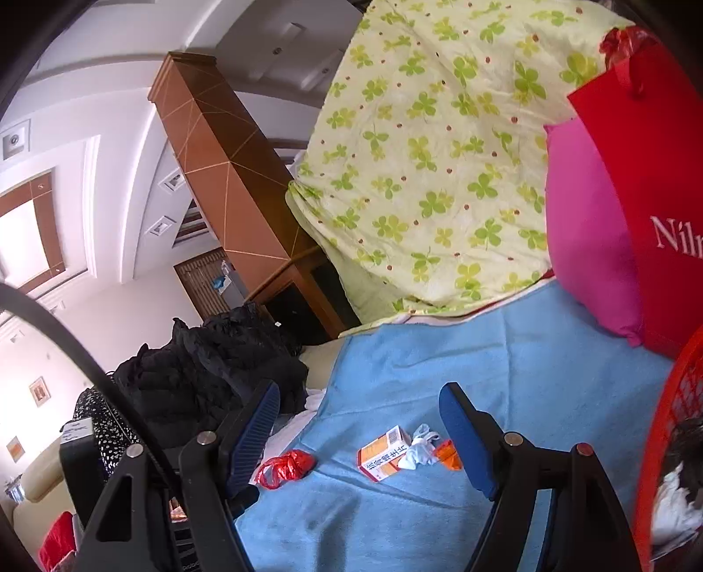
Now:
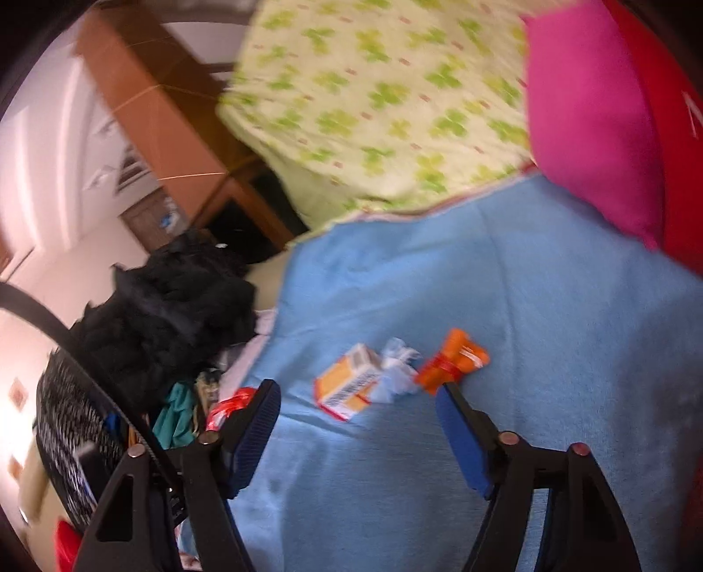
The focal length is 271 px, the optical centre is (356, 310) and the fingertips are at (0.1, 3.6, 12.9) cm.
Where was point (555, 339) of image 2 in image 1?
[536, 430]
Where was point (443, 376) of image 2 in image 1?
[453, 451]
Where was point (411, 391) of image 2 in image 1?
[430, 462]
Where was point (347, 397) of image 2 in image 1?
[382, 463]
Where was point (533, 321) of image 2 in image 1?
[524, 415]
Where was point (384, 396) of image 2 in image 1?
[410, 464]
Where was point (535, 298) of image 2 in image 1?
[530, 395]
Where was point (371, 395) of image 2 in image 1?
[400, 463]
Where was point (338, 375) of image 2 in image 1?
[376, 448]
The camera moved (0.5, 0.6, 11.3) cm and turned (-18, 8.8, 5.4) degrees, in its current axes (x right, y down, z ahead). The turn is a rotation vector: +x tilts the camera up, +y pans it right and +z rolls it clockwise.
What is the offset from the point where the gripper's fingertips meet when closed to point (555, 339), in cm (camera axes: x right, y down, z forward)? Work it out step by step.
Match in image 1: (536, 430)
Lens distortion: too large to triangulate
Depth by eye ~ 19.7 cm
Right of the camera ~ 18.3 cm
Down from the camera ~ 2.7 cm
From the fingertips = (right, down, depth) - fingertips = (18.3, 2.7, 19.7) - (0.1, 3.6, 12.9) = (18.2, -0.9, 6.8) cm
Between the fingers? no
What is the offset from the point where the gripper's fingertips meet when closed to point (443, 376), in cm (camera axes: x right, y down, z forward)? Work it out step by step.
Match in image 1: (453, 451)
Lens distortion: too large to triangulate
Depth by eye ~ 24.0 cm
Right of the camera ~ 8.2 cm
Down from the camera ~ 6.2 cm
From the fingertips = (right, down, depth) - fingertips = (8.2, 6.2, 24.0) - (0.1, 3.6, 12.9) = (8.1, 2.6, 11.1) cm
Between the fingers? no
